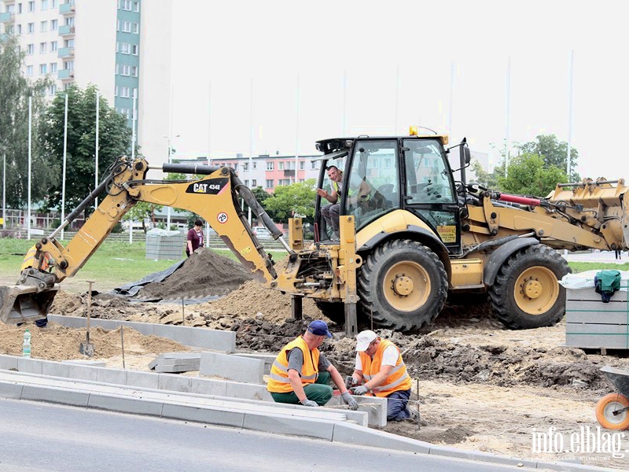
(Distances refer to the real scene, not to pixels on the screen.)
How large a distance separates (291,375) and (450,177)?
296 inches

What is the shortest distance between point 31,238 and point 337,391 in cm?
4763

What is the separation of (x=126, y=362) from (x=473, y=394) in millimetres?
4831

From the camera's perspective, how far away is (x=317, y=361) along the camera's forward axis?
9.53 meters

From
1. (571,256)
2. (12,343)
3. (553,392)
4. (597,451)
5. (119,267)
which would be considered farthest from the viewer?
(571,256)

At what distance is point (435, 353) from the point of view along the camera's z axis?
13078mm

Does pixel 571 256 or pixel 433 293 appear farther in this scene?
pixel 571 256

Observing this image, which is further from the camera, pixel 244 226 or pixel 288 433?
pixel 244 226

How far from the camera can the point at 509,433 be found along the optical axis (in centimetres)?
890

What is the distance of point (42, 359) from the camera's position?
1203cm

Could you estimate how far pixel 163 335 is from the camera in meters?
15.0

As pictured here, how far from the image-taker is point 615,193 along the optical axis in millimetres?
17213

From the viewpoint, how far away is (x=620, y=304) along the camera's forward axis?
1324 cm

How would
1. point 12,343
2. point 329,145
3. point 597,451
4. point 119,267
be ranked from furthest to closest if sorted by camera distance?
1. point 119,267
2. point 329,145
3. point 12,343
4. point 597,451

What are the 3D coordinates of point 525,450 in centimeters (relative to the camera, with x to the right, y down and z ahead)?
(181, 184, 822)

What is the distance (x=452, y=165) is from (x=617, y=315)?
13.4ft

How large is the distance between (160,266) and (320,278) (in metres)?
17.4

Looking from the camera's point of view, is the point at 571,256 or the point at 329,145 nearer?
the point at 329,145

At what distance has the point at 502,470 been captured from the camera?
7391 millimetres

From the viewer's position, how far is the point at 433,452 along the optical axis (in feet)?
26.2

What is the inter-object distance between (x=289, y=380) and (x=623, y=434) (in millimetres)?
3156

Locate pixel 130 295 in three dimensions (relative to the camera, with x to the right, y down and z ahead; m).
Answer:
(-4.18, 1.35, 21.68)

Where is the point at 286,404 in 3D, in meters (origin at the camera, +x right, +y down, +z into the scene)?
(-0.27, 1.63, 9.20)
